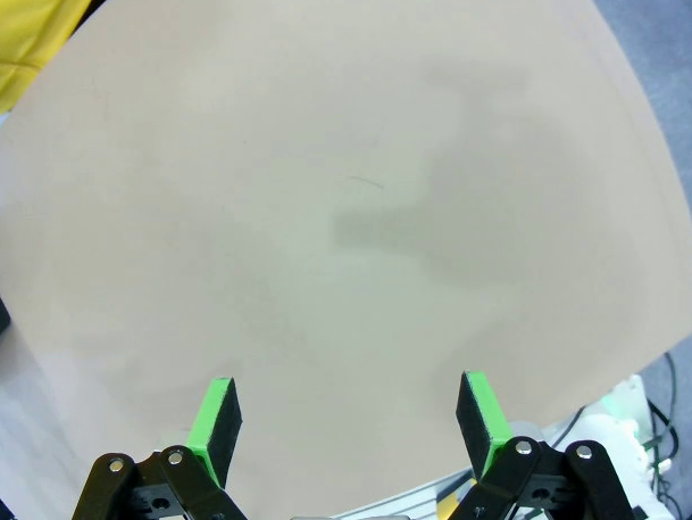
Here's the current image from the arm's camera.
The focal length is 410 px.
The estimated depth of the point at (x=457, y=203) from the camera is 0.320m.
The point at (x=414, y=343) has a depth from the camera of 0.349m.
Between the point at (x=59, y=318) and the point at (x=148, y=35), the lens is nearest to the point at (x=148, y=35).
